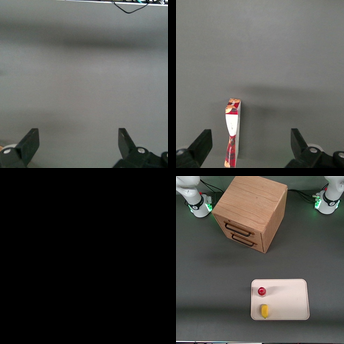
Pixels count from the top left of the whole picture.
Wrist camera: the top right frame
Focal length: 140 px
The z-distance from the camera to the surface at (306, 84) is 47.9 cm.
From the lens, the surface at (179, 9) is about 43.9 cm away.
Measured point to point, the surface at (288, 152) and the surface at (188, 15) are 62.8 cm apart.
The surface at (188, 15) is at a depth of 44.1 cm.
